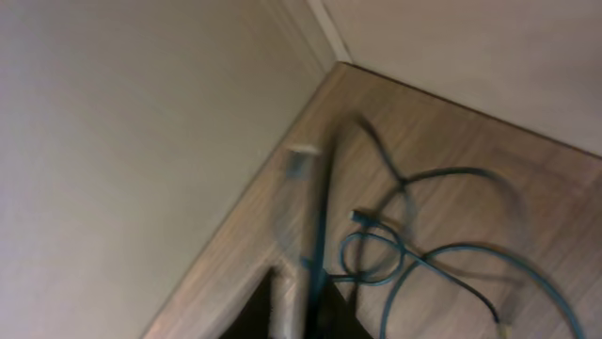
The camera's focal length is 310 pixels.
<question>Give a pixel on a pale wall, and its distance along the optical axis in mm.</question>
<answer>(141, 141), 376 mm</answer>
